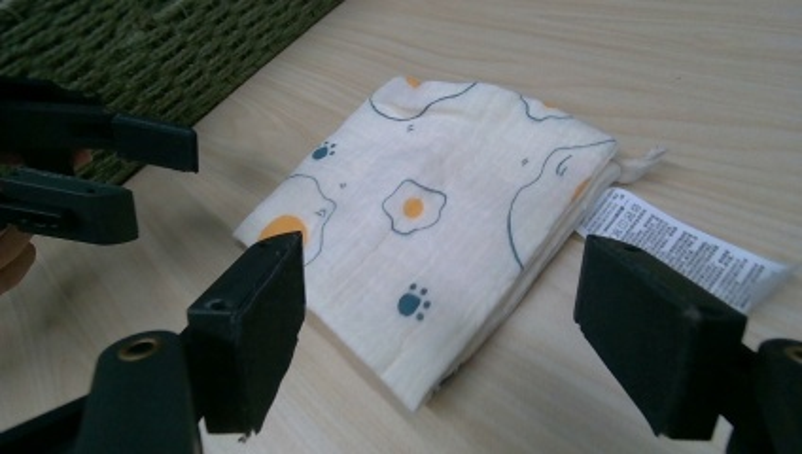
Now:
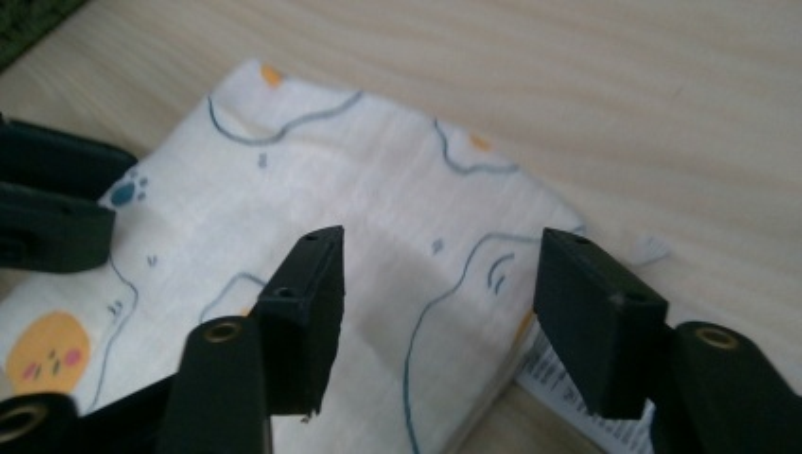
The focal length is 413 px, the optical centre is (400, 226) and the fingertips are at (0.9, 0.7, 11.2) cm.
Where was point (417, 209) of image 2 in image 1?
[511, 143]
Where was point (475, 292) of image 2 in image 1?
[549, 177]
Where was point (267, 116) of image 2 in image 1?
[415, 101]
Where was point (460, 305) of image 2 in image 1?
[540, 185]
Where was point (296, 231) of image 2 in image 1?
[438, 158]
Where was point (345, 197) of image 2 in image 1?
[466, 140]
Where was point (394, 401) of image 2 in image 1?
[502, 233]
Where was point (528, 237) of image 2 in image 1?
[579, 145]
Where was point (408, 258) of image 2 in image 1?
[507, 169]
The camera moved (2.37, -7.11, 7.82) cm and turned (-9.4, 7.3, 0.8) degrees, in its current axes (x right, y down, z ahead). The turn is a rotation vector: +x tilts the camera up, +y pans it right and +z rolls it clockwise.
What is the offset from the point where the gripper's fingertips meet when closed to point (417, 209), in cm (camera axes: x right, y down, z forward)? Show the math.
Match in image 1: (511, 143)
Lens distortion: small
Without the rotation = (511, 143) rotated by (9.4, -7.3, -0.8) degrees = (458, 71)
Shift in y = 71 − 209 = -138 px
Pixels from centre = 71 − 226 = -155 px
Depth = (focal length × move down − pixels from centre × move ahead) ÷ shift = (413 × (-7.11) − (-155) × 7.82) ÷ (-138) = (-2936.43 − (-1212.1)) ÷ (-138) = -1724.33 ÷ (-138) = 12.5 cm
Right of the camera = (x − centre x) × depth ÷ focal length = (417 − 400) × 12.5 ÷ 413 = 0.5 cm
Down from the camera = (y − centre y) × depth ÷ focal length = (209 − 226) × 12.5 ÷ 413 = -0.5 cm
From the fingertips = (right, down, depth) − fingertips = (0.5, -0.5, 12.5) − (0.9, 0.7, 11.2) = (-0.4, -1.2, 1.3) cm
If I closed now, would that point be between the fingertips? no
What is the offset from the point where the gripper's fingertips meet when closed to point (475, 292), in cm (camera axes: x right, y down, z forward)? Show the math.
Match in image 1: (549, 177)
Lens distortion: small
Without the rotation = (549, 177) rotated by (9.4, -7.3, -0.8) degrees = (494, 108)
Shift in y = 108 − 292 = -184 px
Pixels from centre = 108 − 226 = -118 px
Depth = (focal length × move down − pixels from centre × move ahead) ÷ shift = (413 × (-7.11) − (-118) × 7.82) ÷ (-184) = (-2936.43 − (-922.76)) ÷ (-184) = -2013.67 ÷ (-184) = 10.9 cm
Right of the camera = (x − centre x) × depth ÷ focal length = (475 − 400) × 10.9 ÷ 413 = 2.0 cm
Down from the camera = (y − centre y) × depth ÷ focal length = (292 − 226) × 10.9 ÷ 413 = 1.7 cm
From the fingertips = (right, down, depth) − fingertips = (2.0, 1.7, 10.9) − (0.9, 0.7, 11.2) = (1.1, 1.0, -0.3) cm
If I closed now, would that point be between the fingertips? yes
